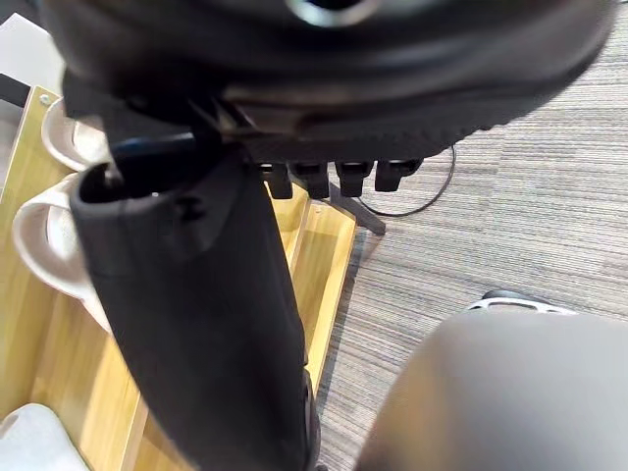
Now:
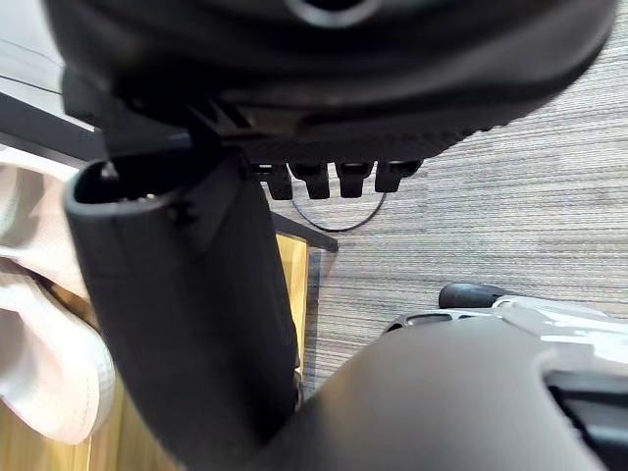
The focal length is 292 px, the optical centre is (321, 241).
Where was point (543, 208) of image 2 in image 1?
[617, 229]
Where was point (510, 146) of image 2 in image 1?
[595, 156]
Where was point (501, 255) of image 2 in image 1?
[559, 270]
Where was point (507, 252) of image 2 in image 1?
[567, 268]
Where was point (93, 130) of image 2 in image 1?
hidden
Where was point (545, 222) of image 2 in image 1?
[616, 244]
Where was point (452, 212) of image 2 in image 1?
[516, 216]
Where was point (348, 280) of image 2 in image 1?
[389, 265]
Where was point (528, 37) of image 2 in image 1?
on the gripper
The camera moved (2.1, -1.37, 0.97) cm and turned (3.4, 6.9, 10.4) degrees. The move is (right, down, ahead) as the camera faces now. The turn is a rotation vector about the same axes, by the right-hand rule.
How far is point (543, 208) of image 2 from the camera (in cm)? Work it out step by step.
Match in image 1: (617, 229)
Lens distortion: small
With the camera's turn undone = (617, 229) rotated by (-3.4, -6.9, -10.4) degrees = (547, 202)
Disparity in y = 202 − 208 = -6 px, too small to triangulate
Depth ≈ 47.5 cm
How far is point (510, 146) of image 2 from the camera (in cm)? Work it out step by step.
Match in image 1: (595, 156)
Lens distortion: small
With the camera's turn undone = (595, 156) rotated by (-3.4, -6.9, -10.4) degrees = (516, 142)
Disparity in x = 516 − 510 = 6 px, too small to triangulate
Depth ≈ 50.7 cm
